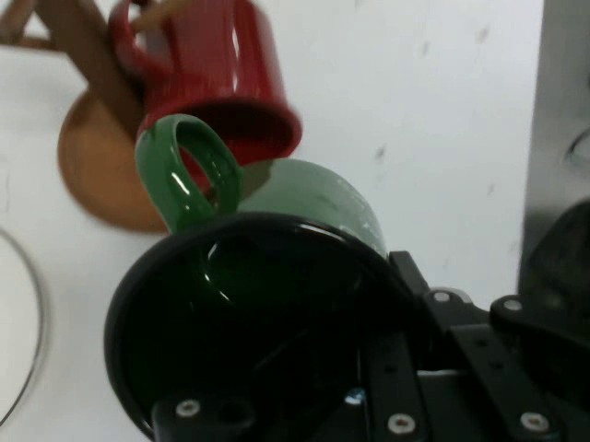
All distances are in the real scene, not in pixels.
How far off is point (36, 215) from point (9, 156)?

5.6 cm.

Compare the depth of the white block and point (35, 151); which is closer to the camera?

Not in frame.

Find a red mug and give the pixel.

(218, 77)

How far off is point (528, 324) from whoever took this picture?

13.7 cm.

